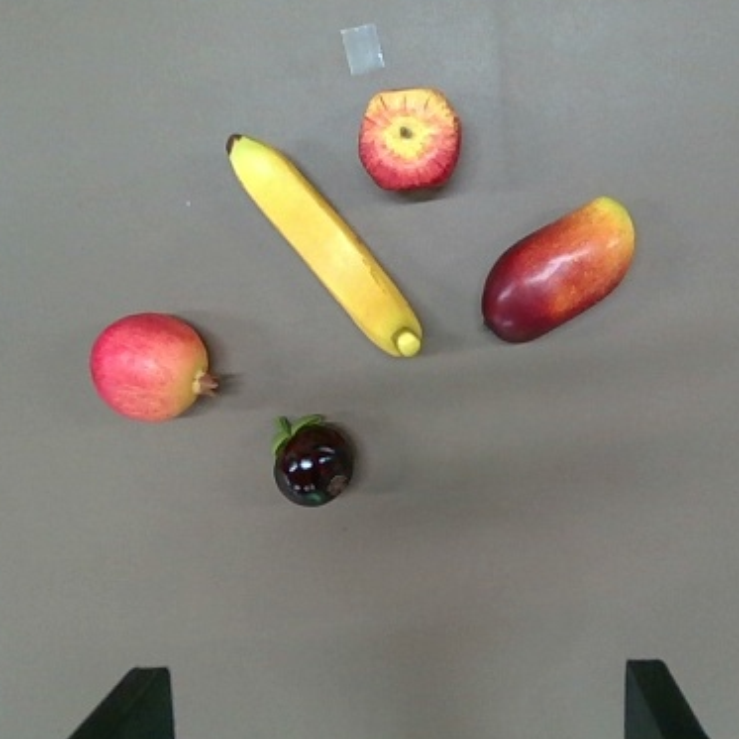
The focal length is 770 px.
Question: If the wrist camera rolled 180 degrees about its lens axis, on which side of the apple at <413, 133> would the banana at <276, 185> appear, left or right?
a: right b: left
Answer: a

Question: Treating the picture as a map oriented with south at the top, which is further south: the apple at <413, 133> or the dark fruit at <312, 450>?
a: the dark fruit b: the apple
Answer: b

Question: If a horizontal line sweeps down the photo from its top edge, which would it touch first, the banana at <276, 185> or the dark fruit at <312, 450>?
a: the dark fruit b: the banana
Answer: b

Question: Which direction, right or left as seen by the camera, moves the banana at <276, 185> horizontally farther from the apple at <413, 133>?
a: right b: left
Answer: b

